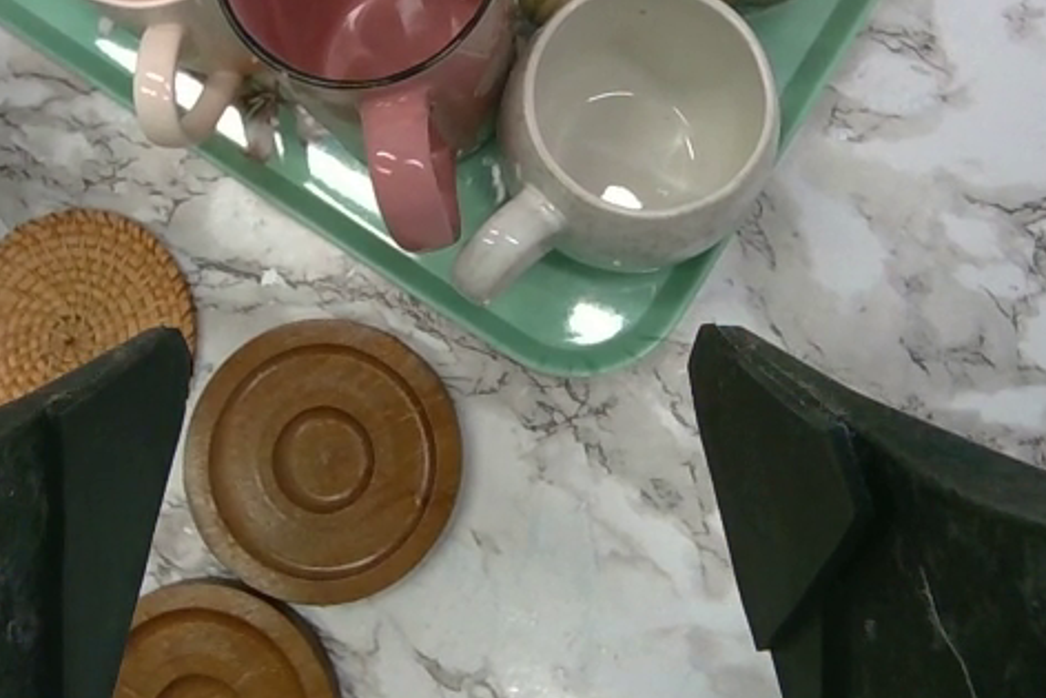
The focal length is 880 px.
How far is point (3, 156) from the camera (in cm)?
38.0
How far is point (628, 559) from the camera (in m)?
0.334
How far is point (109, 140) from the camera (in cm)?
37.8
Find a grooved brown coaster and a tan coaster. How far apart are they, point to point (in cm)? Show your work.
Grooved brown coaster: pixel (324, 430), depth ~ 34.4 cm
Tan coaster: pixel (224, 679), depth ~ 33.1 cm
Offset in the image plane ~ 10.0 cm
Depth offset = 34.4 - 33.1 = 1.3 cm
Straight-line distance = sqrt(offset in the image plane**2 + depth offset**2) = sqrt(10.0**2 + 1.3**2) = 10.1 cm
